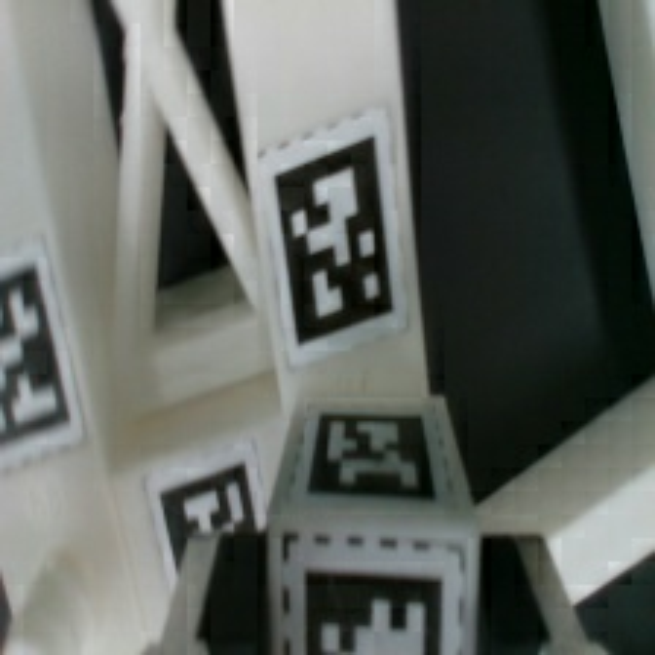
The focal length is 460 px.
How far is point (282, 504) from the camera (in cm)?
6.4
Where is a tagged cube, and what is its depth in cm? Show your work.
Position in the image: (372, 545)
Opposite edges: (270, 527), (475, 527)
Apparent size = 475 - 270 = 205 px
True size: about 2.8 cm
Depth = focal length * true size / apparent size = 460 * 2.8 / 205 = 6.3 cm
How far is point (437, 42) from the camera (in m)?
0.175
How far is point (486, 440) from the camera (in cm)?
20.0
